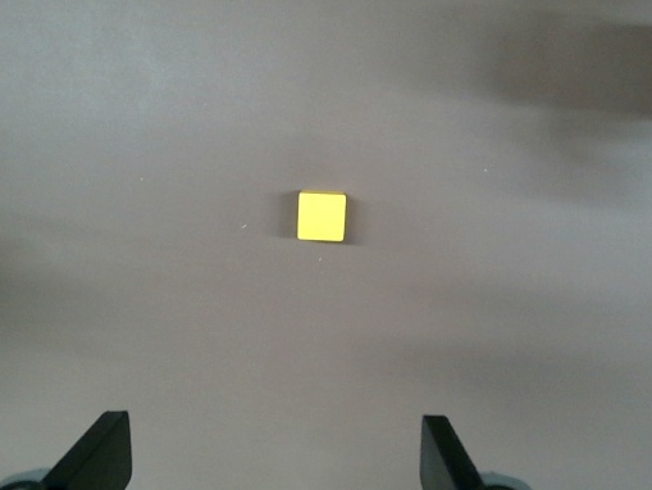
* **closest between the spot at column 138, row 403 and the block at column 322, row 217:** The block at column 322, row 217
* **the spot at column 642, row 344 depth estimate:** 604 millimeters
* **the spot at column 392, row 212 camera depth:** 576 millimeters
* **the spot at column 0, row 139 camera range:** 560 millimeters
* **camera range to the spot at column 173, row 385:** 616 millimeters
* **camera depth of the spot at column 369, row 367:** 611 millimeters
* **the spot at column 392, row 212 to the block at column 322, row 217 dist:** 91 millimeters
